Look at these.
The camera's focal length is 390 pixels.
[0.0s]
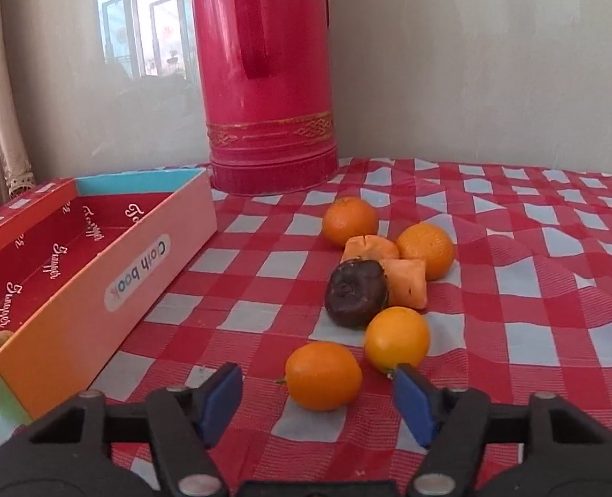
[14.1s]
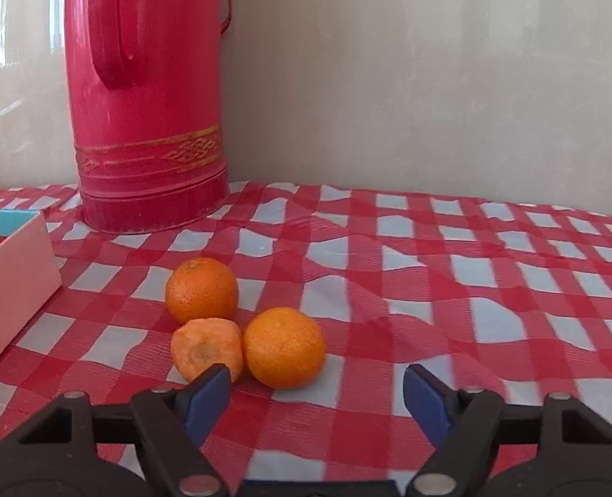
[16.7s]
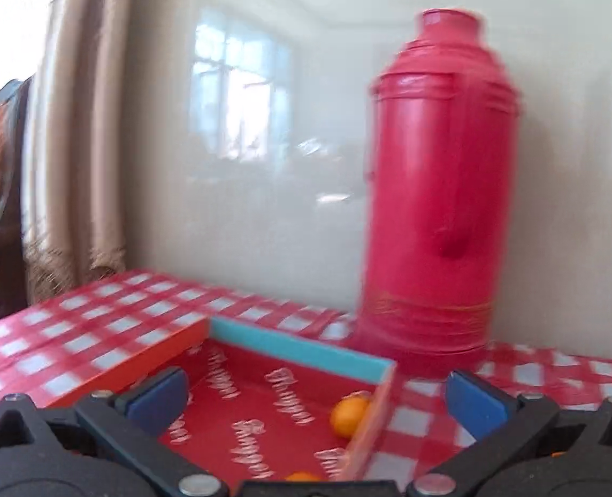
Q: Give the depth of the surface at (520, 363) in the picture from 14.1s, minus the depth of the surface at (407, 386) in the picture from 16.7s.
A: -156 mm.
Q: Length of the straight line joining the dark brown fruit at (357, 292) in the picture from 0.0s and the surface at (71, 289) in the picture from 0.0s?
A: Roughly 151 mm.
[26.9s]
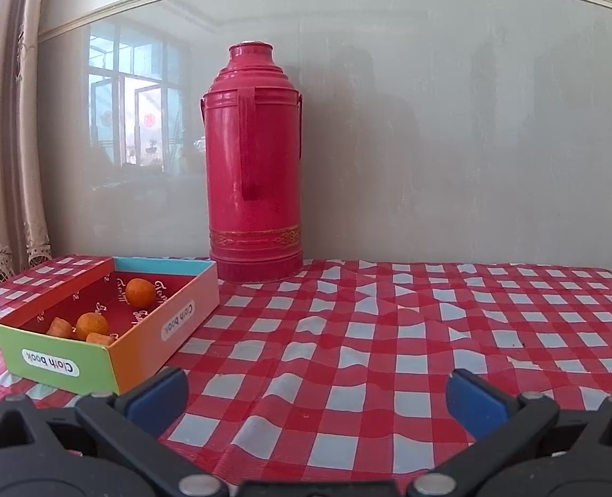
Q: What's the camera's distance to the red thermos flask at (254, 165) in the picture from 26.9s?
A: Roughly 535 mm.
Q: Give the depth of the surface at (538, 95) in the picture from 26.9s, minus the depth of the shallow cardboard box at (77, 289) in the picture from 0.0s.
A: 402 mm.
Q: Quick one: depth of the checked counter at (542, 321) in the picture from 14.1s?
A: Roughly 215 mm.
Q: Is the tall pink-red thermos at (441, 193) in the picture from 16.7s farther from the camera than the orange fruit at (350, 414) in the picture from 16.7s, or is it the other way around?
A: The tall pink-red thermos.
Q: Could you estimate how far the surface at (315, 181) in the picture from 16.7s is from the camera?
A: Roughly 538 mm.
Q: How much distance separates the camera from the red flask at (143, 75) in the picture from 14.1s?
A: Roughly 266 mm.
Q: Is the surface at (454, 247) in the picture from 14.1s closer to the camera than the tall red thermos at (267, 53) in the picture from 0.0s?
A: Yes.
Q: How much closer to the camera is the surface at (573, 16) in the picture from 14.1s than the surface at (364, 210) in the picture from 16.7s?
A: 205 mm.
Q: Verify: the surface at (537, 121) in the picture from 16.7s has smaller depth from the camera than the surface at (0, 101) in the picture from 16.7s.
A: Yes.
